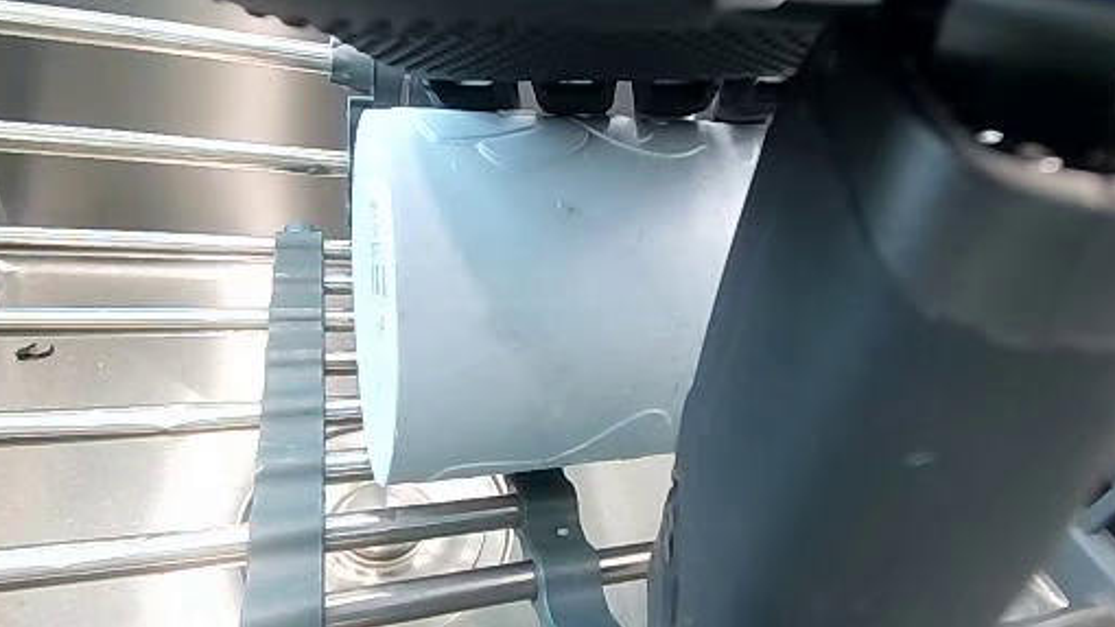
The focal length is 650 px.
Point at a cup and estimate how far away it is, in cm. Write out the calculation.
Pixel: (545, 330)
Edge pixels: (558, 119), (558, 466)
Size in the image = 466 − 119 = 347 px
Physical size ≈ 5.3 cm
Distance from the camera = focal length × physical size / size in the image = 650 × 5.3 / 347 = 9.9 cm
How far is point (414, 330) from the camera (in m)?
0.09
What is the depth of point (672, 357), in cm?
9.4
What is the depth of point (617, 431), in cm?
9.9
